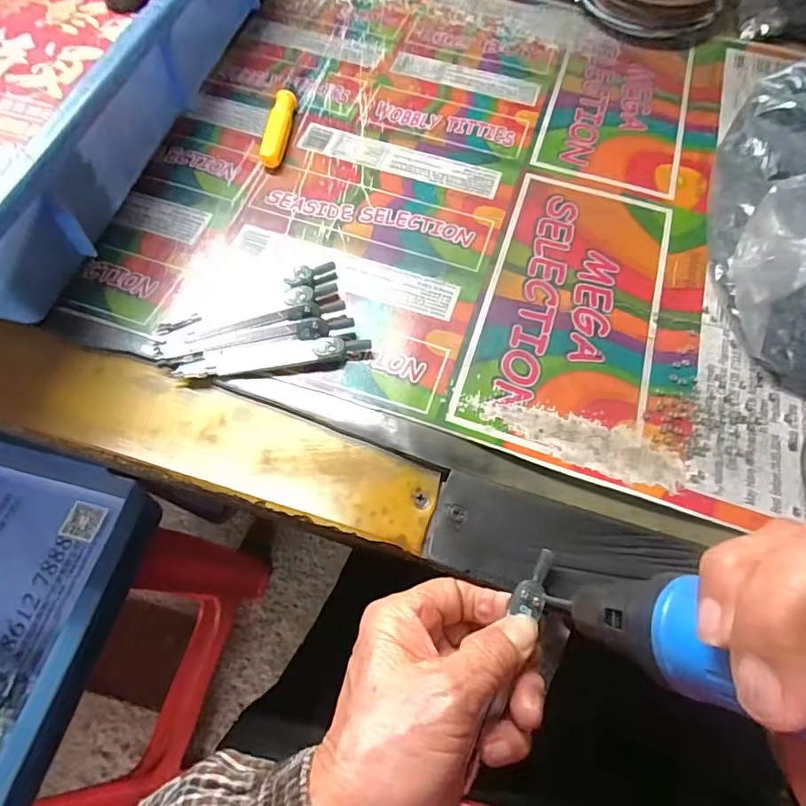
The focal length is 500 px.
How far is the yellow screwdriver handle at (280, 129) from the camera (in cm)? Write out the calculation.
Endpoints: (289, 88), (267, 169)
Actual size: about 6.2 cm
Size in pixels = sqrt((289 - 267)^2 + (169 - 88)^2) = 84 px
Distance from the camera = focal length * actual size / size in pixels = 500 * 6.2 / 84 = 36.9 cm
